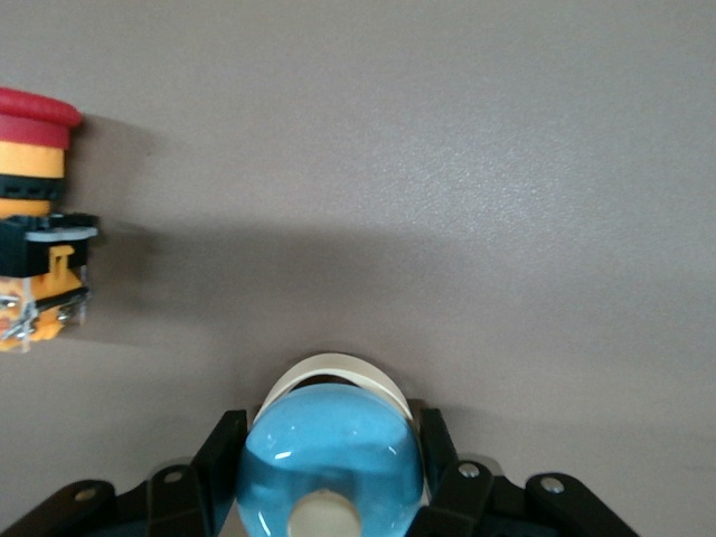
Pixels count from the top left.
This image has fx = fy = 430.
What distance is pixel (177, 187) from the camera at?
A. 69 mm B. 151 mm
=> B
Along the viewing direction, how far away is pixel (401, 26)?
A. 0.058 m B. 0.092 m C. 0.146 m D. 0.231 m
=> C
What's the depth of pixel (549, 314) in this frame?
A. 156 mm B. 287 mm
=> A
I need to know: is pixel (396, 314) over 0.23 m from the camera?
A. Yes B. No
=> B
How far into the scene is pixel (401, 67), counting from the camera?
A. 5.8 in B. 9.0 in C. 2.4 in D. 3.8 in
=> A
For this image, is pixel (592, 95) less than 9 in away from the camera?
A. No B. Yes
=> B
